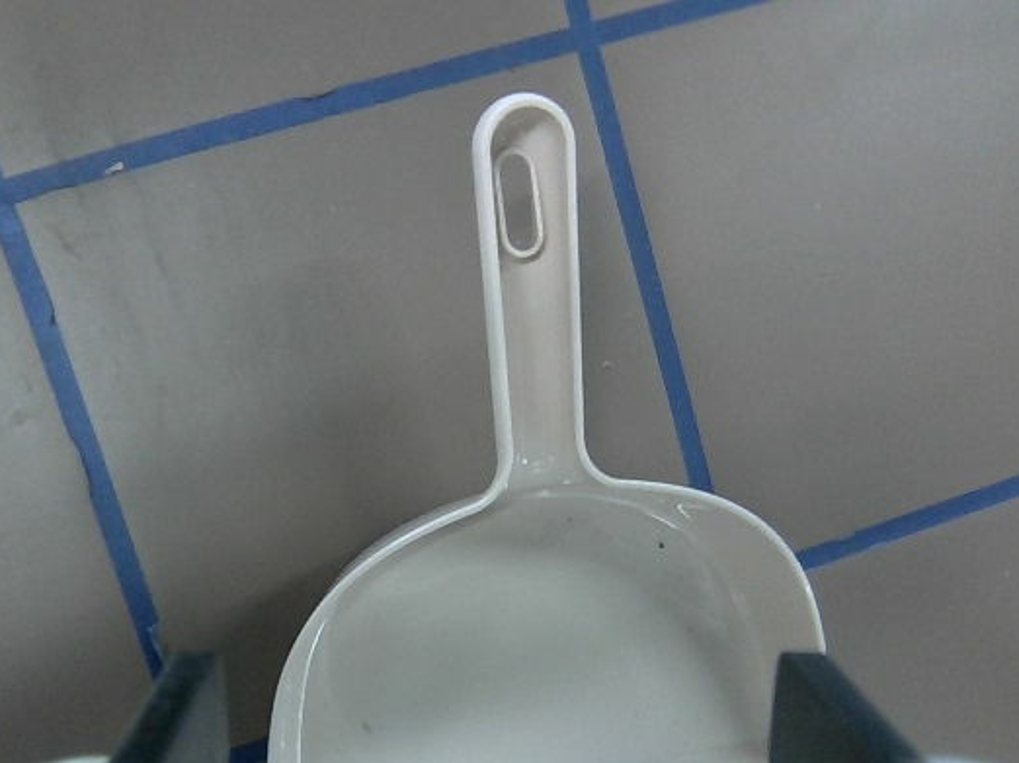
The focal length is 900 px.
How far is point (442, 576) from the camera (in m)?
0.356
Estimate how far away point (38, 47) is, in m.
0.347
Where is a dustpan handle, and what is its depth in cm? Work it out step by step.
Location: (524, 137)
Edges: (519, 94), (544, 485)
Apparent size = √((544 - 519)² + (485 - 94)²) = 392 px
True size ≈ 15.9 cm
Distance = focal length · true size / apparent size = 900 · 15.9 / 392 = 36.5 cm
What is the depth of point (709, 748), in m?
0.365
